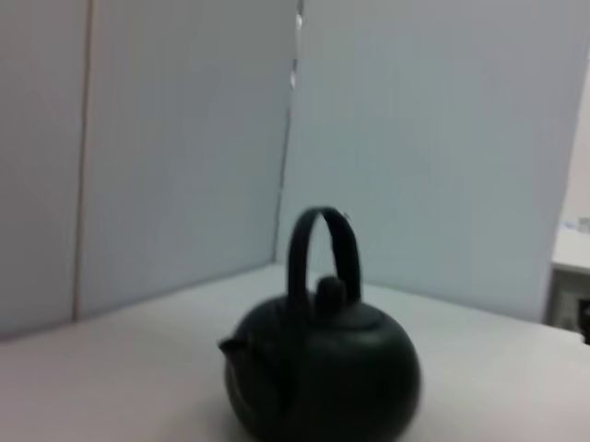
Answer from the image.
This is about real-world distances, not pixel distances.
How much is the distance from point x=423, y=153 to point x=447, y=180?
The straight-line distance between point x=423, y=153 and point x=447, y=180 is 52 millimeters.
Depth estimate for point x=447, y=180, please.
The range from the camera to point x=447, y=180 is 786 millimeters.
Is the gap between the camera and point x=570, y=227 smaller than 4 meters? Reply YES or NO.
YES.
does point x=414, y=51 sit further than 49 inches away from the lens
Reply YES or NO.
NO.
